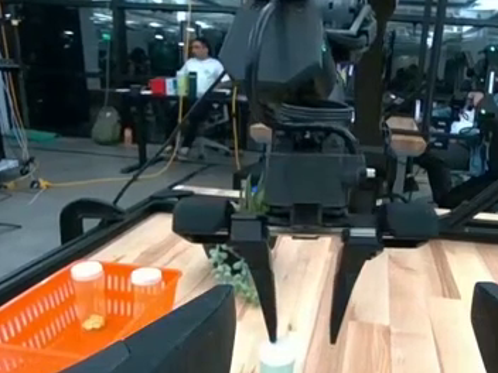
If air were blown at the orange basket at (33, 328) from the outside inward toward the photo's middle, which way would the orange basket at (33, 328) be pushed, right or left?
Right.
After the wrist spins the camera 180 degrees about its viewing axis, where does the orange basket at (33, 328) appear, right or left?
Right.
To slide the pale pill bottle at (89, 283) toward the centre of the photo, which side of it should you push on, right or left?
Left.
